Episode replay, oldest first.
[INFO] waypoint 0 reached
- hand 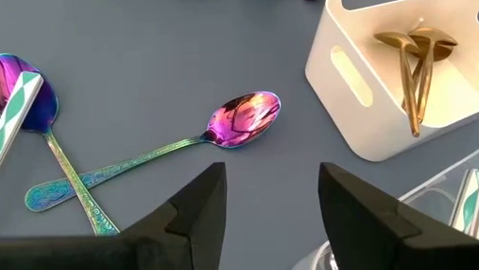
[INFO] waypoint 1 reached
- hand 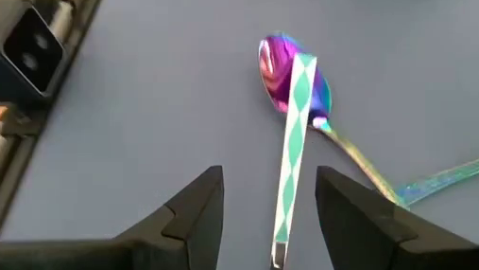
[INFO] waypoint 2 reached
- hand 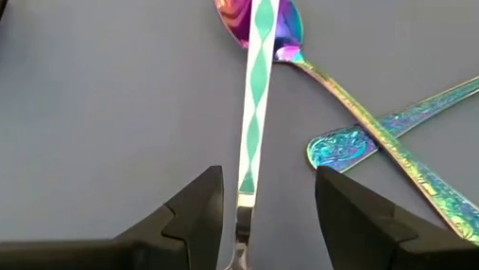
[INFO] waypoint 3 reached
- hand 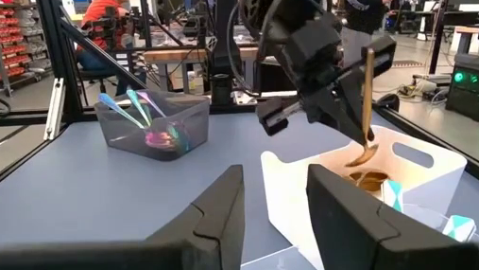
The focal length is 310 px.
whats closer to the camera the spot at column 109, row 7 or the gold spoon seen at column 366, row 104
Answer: The gold spoon seen at column 366, row 104
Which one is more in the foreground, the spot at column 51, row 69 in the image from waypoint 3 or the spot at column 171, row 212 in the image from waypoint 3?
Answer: The spot at column 171, row 212 in the image from waypoint 3
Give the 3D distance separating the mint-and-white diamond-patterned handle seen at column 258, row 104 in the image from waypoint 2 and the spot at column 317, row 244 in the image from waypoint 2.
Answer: About 7 cm
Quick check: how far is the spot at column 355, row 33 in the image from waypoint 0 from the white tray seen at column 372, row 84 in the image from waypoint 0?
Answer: About 11 cm
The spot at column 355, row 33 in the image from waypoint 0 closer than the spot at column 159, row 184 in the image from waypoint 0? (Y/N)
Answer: N
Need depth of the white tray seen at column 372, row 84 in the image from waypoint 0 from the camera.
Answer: About 22 cm
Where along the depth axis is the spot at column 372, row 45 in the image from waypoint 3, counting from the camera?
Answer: About 35 cm
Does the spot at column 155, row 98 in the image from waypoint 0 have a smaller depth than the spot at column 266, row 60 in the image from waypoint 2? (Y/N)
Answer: N
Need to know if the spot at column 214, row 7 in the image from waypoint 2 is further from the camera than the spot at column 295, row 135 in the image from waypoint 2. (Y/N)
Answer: Y
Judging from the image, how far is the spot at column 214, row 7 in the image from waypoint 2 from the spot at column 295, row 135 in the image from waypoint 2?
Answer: About 10 cm
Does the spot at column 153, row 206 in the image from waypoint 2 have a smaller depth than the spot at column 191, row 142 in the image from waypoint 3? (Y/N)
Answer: Y
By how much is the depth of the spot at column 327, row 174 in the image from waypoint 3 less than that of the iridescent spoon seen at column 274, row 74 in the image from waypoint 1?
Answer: 11 cm
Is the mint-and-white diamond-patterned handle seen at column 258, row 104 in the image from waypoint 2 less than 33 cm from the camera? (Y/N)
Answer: Y
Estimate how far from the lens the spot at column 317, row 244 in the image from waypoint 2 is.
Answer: About 13 cm
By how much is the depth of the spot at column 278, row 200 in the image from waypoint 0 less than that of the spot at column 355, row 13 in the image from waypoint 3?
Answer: 237 cm
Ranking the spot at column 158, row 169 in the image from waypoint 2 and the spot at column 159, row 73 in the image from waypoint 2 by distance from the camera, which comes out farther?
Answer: The spot at column 159, row 73 in the image from waypoint 2
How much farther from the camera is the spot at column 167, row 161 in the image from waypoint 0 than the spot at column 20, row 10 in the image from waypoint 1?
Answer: 7 cm
